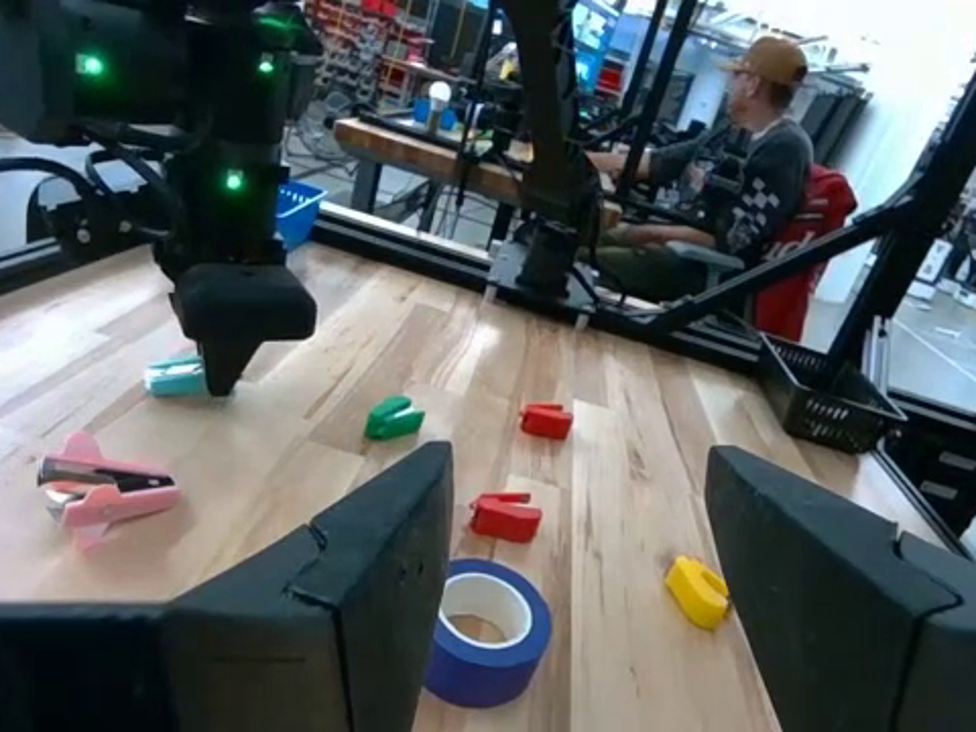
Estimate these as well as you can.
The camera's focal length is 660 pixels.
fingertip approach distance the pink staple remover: 17.0 cm
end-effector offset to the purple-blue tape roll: Left by 3.1 cm; down by 15.5 cm; forward by 11.8 cm
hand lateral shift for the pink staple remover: Left by 20.8 cm
